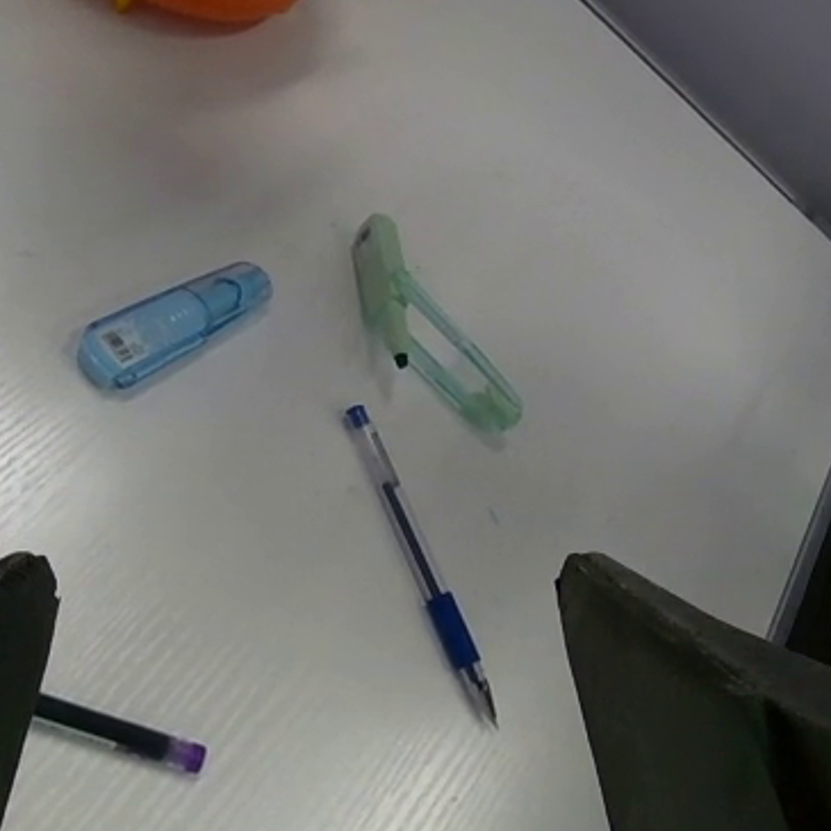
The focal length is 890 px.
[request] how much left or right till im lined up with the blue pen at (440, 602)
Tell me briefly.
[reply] Maybe 1.8 in right.
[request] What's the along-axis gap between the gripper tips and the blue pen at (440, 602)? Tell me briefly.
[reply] Something like 3.8 in.
